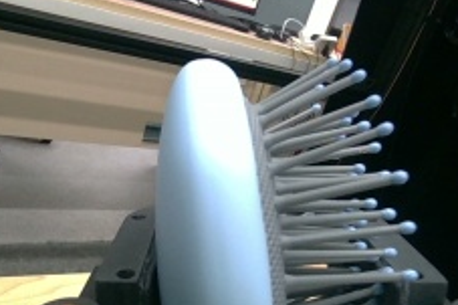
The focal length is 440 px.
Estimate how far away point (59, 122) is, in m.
1.299
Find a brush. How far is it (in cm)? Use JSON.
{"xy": [275, 271], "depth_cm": 7.1}
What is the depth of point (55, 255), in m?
1.370
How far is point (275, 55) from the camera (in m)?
1.413
